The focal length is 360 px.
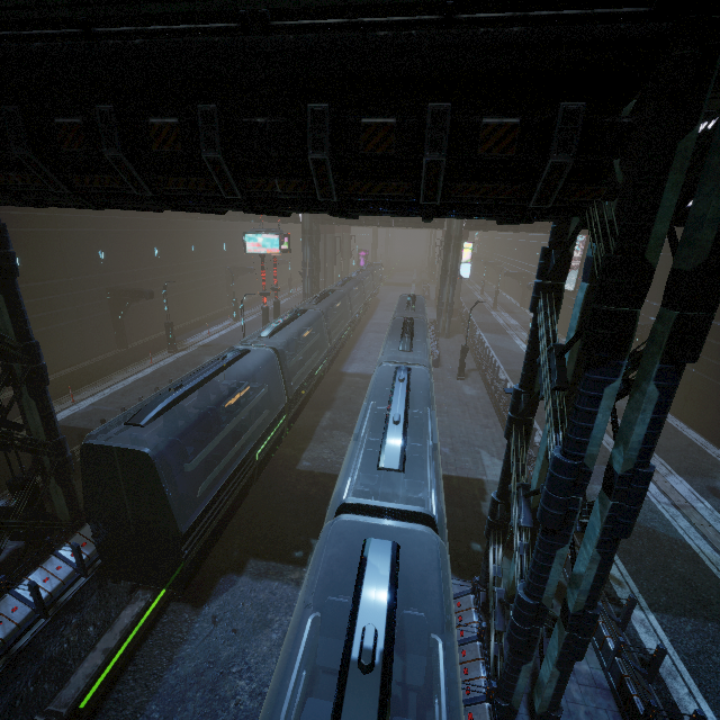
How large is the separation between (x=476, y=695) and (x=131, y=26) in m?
12.9

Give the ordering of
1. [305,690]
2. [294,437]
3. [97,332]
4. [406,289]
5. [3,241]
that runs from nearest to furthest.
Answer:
1. [305,690]
2. [3,241]
3. [294,437]
4. [97,332]
5. [406,289]

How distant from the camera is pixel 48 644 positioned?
9.23 metres

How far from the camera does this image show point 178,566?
9.84 metres

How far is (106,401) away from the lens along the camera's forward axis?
2077cm

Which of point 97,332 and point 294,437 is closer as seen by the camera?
point 294,437

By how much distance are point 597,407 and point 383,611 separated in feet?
13.4

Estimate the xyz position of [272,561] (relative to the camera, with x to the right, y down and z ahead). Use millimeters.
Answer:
(-3031, 7020, 12516)

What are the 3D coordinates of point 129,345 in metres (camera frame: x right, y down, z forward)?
(-19.13, -1.17, 29.94)

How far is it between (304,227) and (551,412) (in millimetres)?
32114

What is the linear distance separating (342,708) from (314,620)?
272 cm

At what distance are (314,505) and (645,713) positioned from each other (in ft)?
36.1

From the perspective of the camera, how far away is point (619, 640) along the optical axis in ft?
27.1

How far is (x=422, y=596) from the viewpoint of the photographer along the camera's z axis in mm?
7066

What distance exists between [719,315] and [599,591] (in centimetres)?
2092

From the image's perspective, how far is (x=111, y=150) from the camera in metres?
4.52

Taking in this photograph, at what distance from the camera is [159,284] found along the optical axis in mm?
33094

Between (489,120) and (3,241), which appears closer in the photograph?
(489,120)

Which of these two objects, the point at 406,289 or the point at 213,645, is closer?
the point at 213,645

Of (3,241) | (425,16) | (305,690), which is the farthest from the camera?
(3,241)

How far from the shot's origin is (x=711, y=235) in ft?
14.0

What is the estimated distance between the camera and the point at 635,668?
332 inches

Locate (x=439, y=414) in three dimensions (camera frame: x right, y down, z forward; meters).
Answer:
(4.57, 3.14, 20.75)
